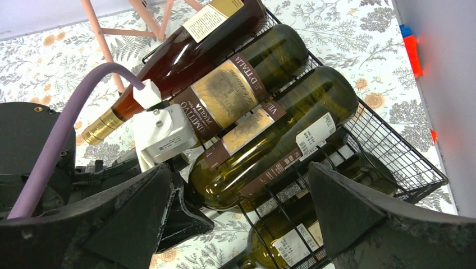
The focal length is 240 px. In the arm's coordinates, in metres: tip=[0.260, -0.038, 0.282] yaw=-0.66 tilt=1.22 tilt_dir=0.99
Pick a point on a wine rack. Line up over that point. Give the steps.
Wine rack: at (374, 138)
Where the gripper would land: (274, 197)
Gap right in the image ≈ 0.161 m
Gap up in the image ≈ 0.097 m
Image right, in the arm's axes = (cos(yaw), sin(yaw)) = (cos(-0.66), sin(-0.66)) = (0.790, -0.613)
Image up, in the arm's axes = (-sin(yaw), cos(yaw)) = (0.613, 0.790)
Move = gap right × image right + gap up × image up = 0.161 × (0.790, -0.613) + 0.097 × (0.613, 0.790) = (0.187, -0.022) m
Target = tip + move = (0.260, -0.038) + (0.187, -0.022) = (0.447, -0.060) m
Distance to move = √(0.187² + (-0.022)²) = 0.188 m
Lined up before moving (within 0.02 m)? 0.188 ≥ 0.02, so no
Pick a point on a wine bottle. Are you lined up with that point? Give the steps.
Wine bottle: at (278, 137)
Where the gripper would land: (274, 197)
Gap right in the image ≈ 0.018 m
Gap up in the image ≈ 0.054 m
Image right, in the arm's axes = (cos(yaw), sin(yaw)) = (cos(-0.66), sin(-0.66)) = (0.790, -0.613)
Image up, in the arm's axes = (-sin(yaw), cos(yaw)) = (0.613, 0.790)
Move = gap right × image right + gap up × image up = 0.018 × (0.790, -0.613) + 0.054 × (0.613, 0.790) = (0.047, 0.032) m
Target = tip + move = (0.260, -0.038) + (0.047, 0.032) = (0.307, -0.006) m
Distance to move = √(0.047² + 0.032²) = 0.057 m
Lined up (within 0.02 m)? 0.057 ≥ 0.02, so no
